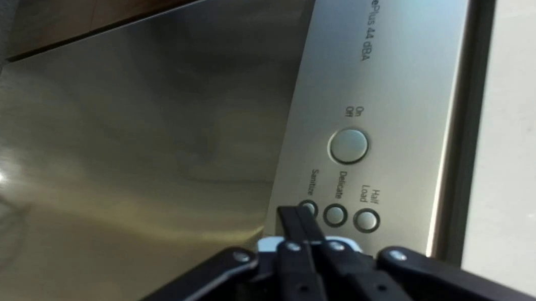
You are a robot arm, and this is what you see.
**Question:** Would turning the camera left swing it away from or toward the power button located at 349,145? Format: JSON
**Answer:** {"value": "away from"}

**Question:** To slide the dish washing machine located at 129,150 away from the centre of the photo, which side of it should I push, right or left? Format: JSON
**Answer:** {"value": "right"}

